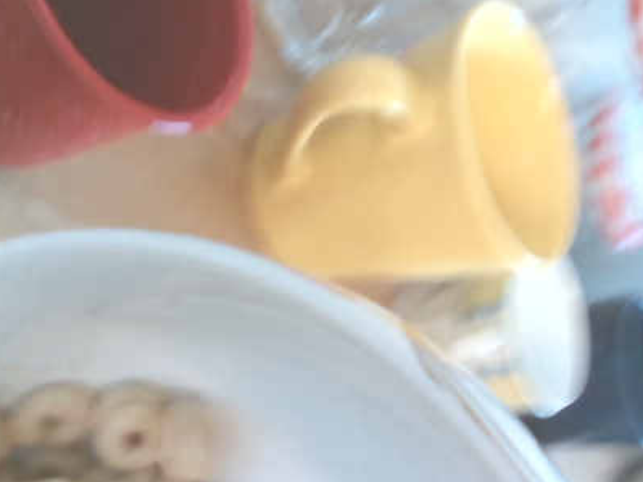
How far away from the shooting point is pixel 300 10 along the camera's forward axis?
1.439ft

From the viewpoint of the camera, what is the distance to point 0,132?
27.2 centimetres

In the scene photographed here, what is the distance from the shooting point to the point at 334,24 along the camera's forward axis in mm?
458

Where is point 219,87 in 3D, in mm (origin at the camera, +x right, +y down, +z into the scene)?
(-29, -44, 282)

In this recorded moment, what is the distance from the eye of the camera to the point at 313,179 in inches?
14.19

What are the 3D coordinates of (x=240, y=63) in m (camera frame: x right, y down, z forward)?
(-0.023, -0.051, 0.285)

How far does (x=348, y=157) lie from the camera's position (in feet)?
1.143

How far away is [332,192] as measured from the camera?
14.01 inches

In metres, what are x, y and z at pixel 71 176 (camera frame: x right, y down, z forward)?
(-0.082, -0.021, 0.325)

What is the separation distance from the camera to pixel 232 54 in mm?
288

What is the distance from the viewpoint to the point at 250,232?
1.279 ft

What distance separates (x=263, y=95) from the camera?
1.347 feet
